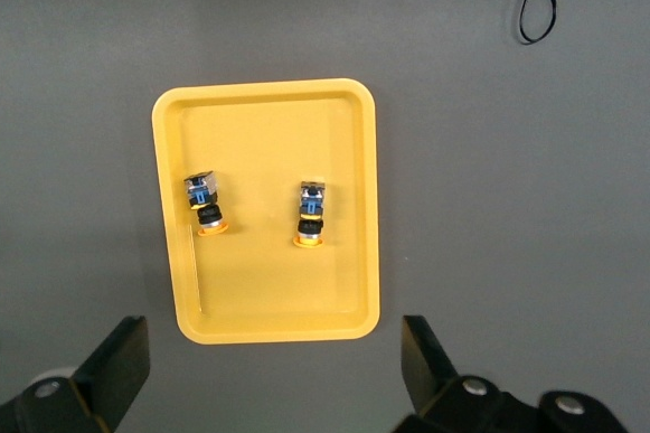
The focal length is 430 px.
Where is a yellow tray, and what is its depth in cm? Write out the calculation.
Location: (245, 285)
Endpoints: (261, 83), (276, 340)
Span in pixels = sqrt((276 - 261)^2 + (340 - 83)^2) = 257 px
Actual span: about 33.4 cm
Depth = focal length * actual span / span in pixels = 430 * 33.4 / 257 = 55.9 cm
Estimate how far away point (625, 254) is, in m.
0.563
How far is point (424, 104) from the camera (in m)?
0.534
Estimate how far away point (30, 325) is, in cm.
61.4
